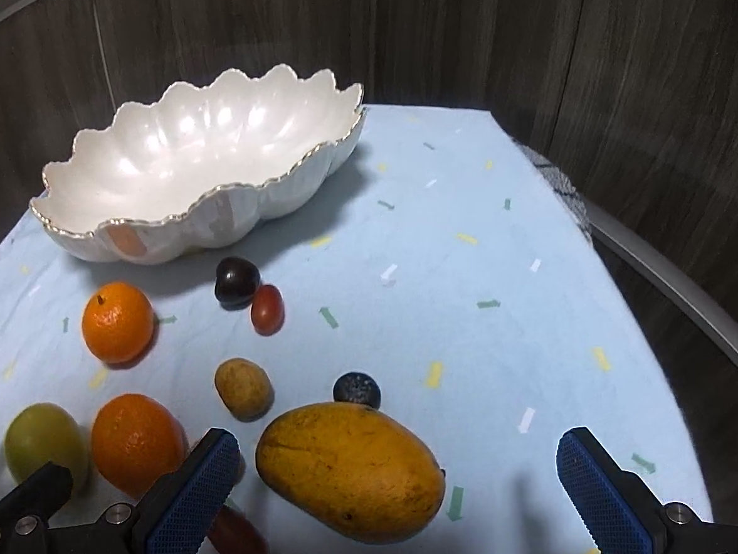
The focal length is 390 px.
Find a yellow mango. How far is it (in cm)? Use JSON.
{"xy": [352, 470], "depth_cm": 12.1}
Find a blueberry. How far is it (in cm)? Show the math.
Location: (356, 389)
Endpoints: (334, 384), (380, 393)
Size in the image = sqrt((380 - 334)^2 + (393 - 384)^2) = 47 px
Real size: about 2.1 cm
Depth = focal length * real size / size in the image = 390 * 2.1 / 47 = 17.4 cm
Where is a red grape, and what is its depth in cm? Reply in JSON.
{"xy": [267, 310], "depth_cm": 19.4}
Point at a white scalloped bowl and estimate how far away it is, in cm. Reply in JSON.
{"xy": [192, 228], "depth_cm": 18.1}
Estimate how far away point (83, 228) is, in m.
0.223
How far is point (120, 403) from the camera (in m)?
0.130
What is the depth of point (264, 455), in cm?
13.5
